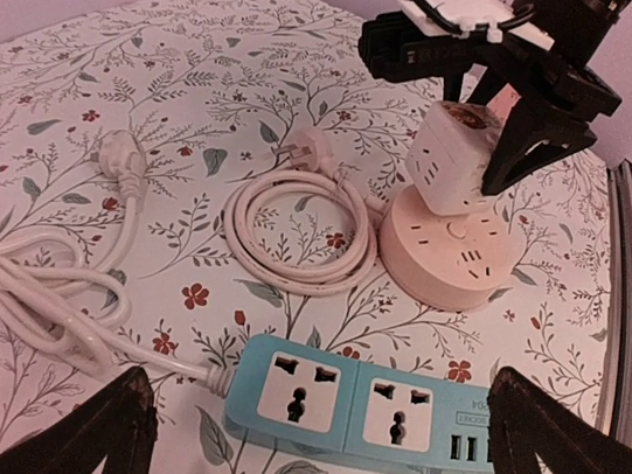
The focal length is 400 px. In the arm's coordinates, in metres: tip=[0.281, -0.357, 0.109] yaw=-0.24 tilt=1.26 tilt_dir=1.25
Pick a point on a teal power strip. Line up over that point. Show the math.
Teal power strip: at (306, 402)
Where the gripper would land: (266, 456)
Error right in the picture ≈ 0.013 m
Error up in the picture ≈ 0.023 m
Picture right, in the arm's axes = (cos(yaw), sin(yaw)) = (cos(-0.24), sin(-0.24)) = (0.971, -0.238)
Picture up, in the arm's axes = (-sin(yaw), cos(yaw)) = (0.238, 0.971)
Move = error right × picture right + error up × picture up = 0.013 × (0.971, -0.238) + 0.023 × (0.238, 0.971) = (0.018, 0.019) m
Goal = tip + move = (0.281, -0.357) + (0.018, 0.019) = (0.299, -0.338) m
Distance to move = √(0.018² + 0.019²) = 0.026 m
Already lined up (within 0.02 m)? 0.026 ≥ 0.02, so no
